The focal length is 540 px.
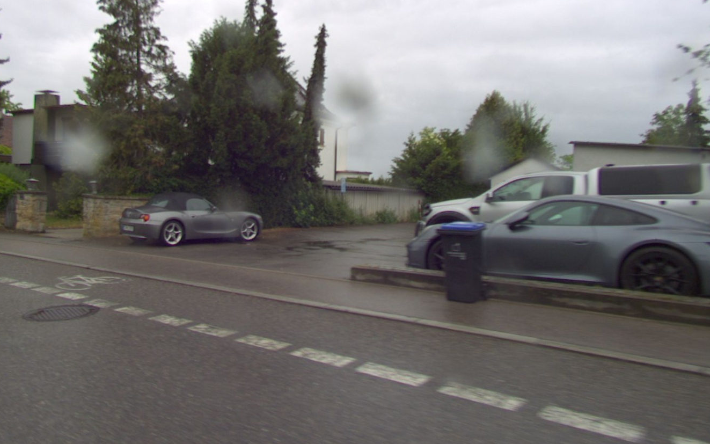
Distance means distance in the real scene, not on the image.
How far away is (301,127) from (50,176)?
58.3ft

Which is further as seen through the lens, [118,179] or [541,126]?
[541,126]

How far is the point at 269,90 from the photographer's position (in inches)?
639

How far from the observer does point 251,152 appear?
1547 cm

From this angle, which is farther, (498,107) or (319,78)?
(498,107)

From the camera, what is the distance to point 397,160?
26.9 m

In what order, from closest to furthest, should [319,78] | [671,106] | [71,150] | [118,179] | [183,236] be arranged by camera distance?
[183,236] < [118,179] < [319,78] < [71,150] < [671,106]

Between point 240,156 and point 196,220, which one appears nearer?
point 196,220

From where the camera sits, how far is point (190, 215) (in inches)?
513

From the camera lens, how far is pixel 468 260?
6644mm

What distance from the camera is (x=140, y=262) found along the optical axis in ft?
31.8

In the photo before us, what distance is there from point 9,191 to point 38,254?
8.63 metres

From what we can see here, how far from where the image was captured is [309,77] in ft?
63.7

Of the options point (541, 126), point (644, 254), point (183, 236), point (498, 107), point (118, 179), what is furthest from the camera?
point (541, 126)

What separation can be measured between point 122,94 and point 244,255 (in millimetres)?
6845

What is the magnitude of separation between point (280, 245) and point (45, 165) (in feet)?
57.7

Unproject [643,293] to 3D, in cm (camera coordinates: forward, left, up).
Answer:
(636, -310, -74)

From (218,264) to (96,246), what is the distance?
452 centimetres

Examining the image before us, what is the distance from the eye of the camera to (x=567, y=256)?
7070 mm

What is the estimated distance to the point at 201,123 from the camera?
1501 cm

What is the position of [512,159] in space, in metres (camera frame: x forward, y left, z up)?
(28.38, -7.90, 3.13)

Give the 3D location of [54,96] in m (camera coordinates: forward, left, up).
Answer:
(26.56, 16.08, 6.47)

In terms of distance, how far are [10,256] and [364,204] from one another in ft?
46.5
